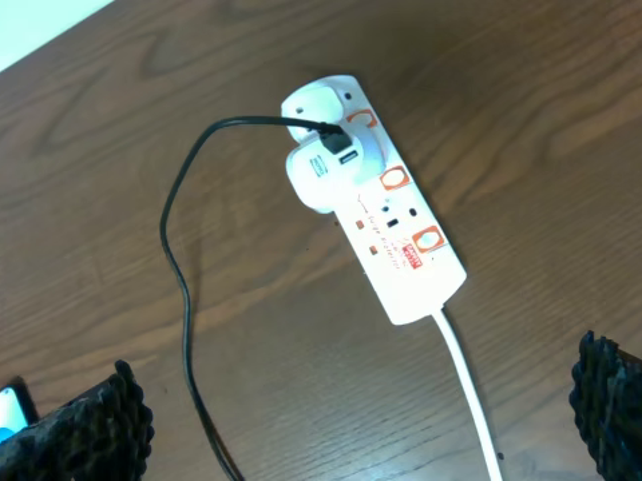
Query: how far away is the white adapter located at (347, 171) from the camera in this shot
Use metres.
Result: 0.305 metres.
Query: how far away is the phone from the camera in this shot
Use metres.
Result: 0.390 metres.
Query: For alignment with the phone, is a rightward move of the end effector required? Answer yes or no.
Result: No.
